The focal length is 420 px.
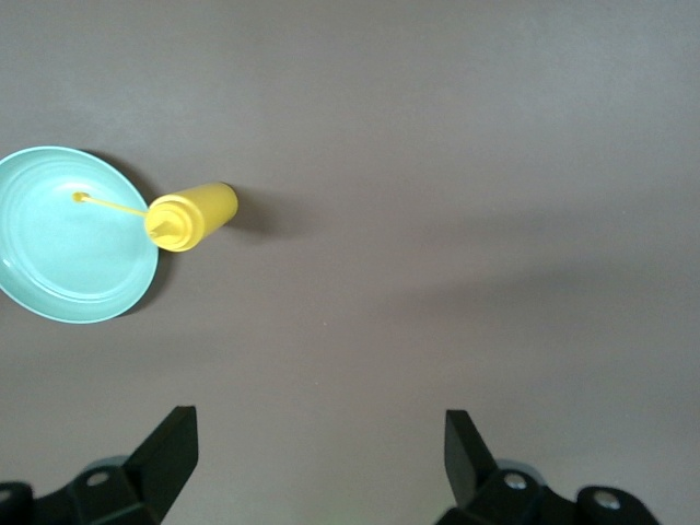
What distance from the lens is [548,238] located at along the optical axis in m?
0.500

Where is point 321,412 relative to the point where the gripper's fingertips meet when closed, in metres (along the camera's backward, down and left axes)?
(-0.391, 0.135, 0.031)

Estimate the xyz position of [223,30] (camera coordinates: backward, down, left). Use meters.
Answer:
(-0.435, -0.243, 0.134)

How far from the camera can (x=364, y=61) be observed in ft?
1.462

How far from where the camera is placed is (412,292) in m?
0.513

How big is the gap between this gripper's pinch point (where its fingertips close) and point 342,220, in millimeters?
342

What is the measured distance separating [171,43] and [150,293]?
0.919ft

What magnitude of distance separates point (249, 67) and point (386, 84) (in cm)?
14.6

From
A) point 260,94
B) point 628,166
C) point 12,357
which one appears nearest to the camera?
point 260,94

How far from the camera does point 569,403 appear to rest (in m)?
0.559

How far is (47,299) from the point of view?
1.605 feet

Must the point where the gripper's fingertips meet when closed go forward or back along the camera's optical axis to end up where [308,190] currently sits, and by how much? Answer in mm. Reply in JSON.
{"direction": "forward", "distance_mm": 315}

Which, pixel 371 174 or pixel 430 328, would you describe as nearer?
pixel 371 174

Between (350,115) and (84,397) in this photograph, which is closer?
(350,115)

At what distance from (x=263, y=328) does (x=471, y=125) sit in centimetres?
34.0

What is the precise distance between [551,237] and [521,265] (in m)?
0.047

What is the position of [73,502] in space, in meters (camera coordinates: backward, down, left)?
(-0.097, 0.055, 0.065)

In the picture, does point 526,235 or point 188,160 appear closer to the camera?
point 188,160

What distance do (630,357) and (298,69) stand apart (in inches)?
21.22

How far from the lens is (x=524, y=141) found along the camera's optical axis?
47.1 centimetres

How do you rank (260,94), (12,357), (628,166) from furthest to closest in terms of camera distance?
(12,357) → (628,166) → (260,94)

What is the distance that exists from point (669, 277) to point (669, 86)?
0.222 metres

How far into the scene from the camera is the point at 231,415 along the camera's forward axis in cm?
55.3

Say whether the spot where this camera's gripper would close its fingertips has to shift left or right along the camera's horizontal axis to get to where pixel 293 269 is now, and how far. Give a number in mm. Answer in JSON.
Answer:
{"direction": "left", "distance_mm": 59}

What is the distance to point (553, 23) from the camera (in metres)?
0.440

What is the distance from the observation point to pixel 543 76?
1.488 feet

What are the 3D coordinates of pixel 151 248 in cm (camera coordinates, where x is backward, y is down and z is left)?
(-47.5, -1.7, 22.7)
